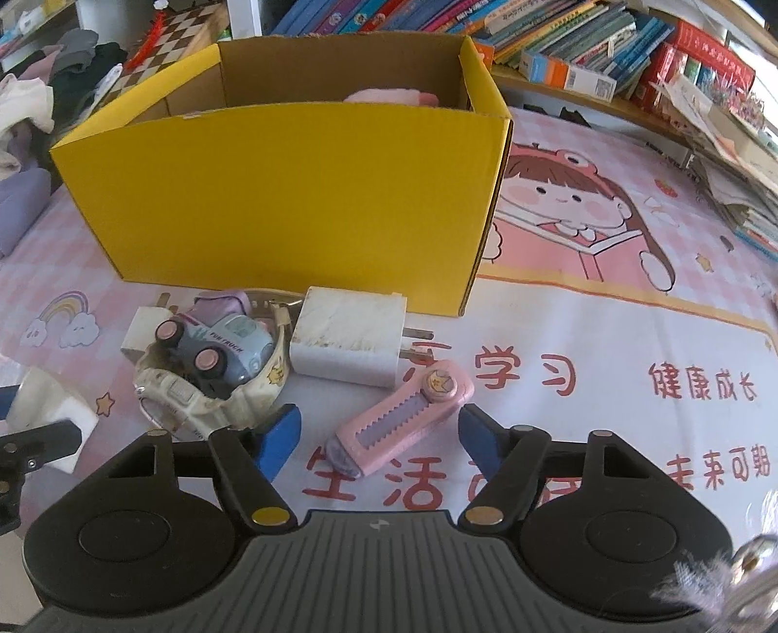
I need the small toy car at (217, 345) at the pink cutter. Do I move it left or right in the picture? Answer in JSON. -> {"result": "right"}
Which direction, right or left, gets the small toy car over to the white charger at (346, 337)? Answer in JSON. -> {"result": "right"}
Is the 6 centimetres opening of the gripper too small for the pink cutter? Answer in JSON. -> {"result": false}
